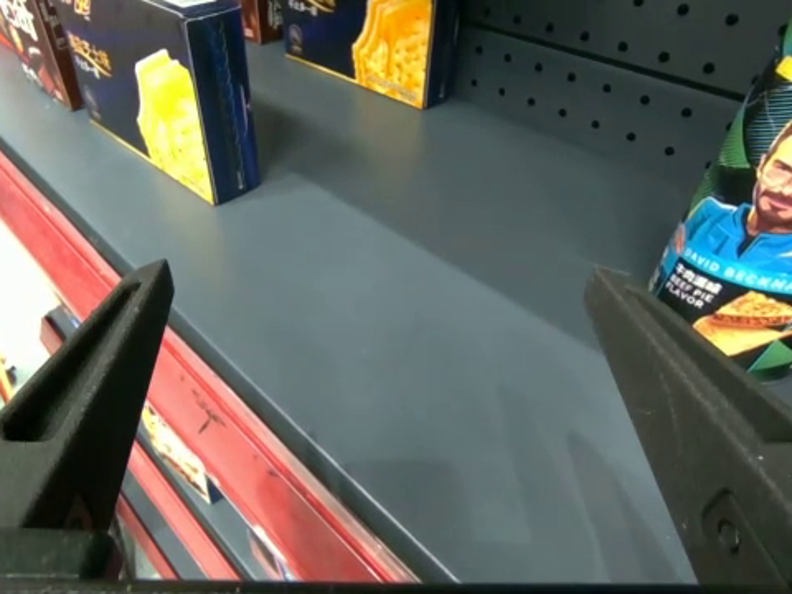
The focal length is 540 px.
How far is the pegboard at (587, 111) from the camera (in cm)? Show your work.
True span ≈ 5.6 cm
Edge pixels: (578, 143), (601, 63)
Apparent span = √((601 - 578)² + (143 - 63)²) = 83 px
Depth = focal length · true span / apparent span = 540 · 5.6 / 83 = 36.4 cm
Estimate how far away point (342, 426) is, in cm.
22.7
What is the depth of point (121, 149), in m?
0.380
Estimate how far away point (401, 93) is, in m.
0.433
